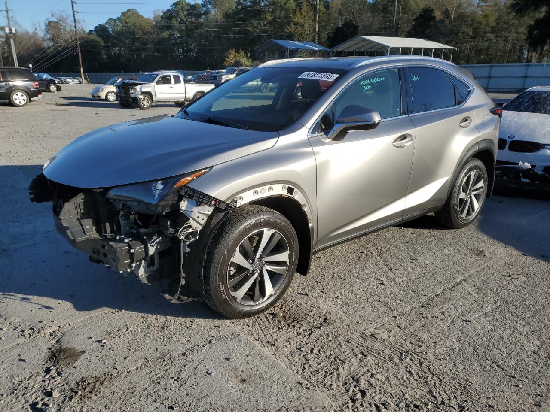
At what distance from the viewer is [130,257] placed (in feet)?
9.35

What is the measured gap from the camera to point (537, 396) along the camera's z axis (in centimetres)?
258

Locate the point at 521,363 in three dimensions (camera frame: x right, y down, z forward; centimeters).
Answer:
(157, 101, 287)

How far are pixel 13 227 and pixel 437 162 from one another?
4.58 meters

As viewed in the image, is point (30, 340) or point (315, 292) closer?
point (30, 340)

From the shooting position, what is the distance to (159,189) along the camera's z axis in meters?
2.84

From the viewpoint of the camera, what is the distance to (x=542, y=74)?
3522 cm

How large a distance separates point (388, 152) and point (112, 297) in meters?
2.60

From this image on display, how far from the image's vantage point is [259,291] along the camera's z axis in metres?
3.36

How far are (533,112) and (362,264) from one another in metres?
5.05

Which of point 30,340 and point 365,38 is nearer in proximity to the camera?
point 30,340

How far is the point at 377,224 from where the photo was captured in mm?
4082

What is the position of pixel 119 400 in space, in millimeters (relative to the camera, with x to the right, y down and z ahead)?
(-875, 1095, 2527)

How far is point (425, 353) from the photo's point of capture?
2.96 m

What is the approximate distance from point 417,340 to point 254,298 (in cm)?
118

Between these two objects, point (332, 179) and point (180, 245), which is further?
point (332, 179)

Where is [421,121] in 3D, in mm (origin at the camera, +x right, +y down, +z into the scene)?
(1378, -795, 4238)

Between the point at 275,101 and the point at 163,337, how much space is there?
7.43 ft

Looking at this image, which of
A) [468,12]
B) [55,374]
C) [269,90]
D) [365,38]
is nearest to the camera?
[55,374]

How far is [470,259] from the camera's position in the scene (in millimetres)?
4477

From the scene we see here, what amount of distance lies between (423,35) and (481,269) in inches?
2065

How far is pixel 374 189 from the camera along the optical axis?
152 inches

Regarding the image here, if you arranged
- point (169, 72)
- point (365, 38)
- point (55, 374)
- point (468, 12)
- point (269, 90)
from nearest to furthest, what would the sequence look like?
point (55, 374), point (269, 90), point (169, 72), point (365, 38), point (468, 12)
